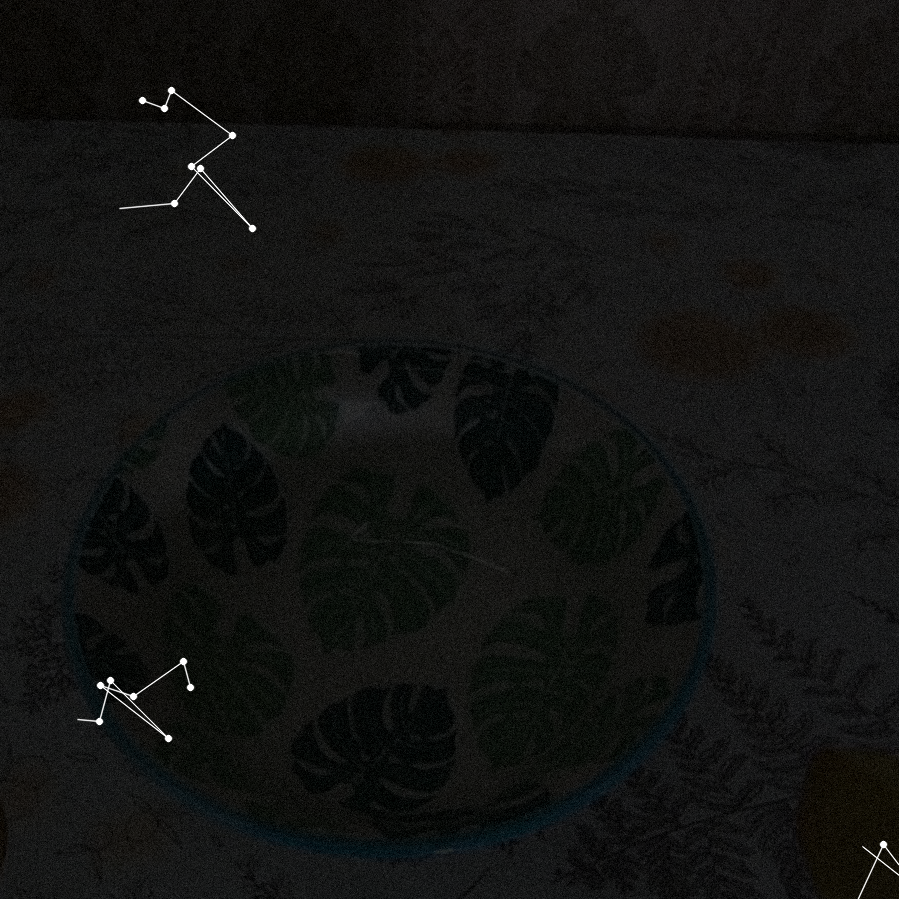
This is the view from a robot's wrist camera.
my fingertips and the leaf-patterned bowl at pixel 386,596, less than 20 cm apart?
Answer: Yes
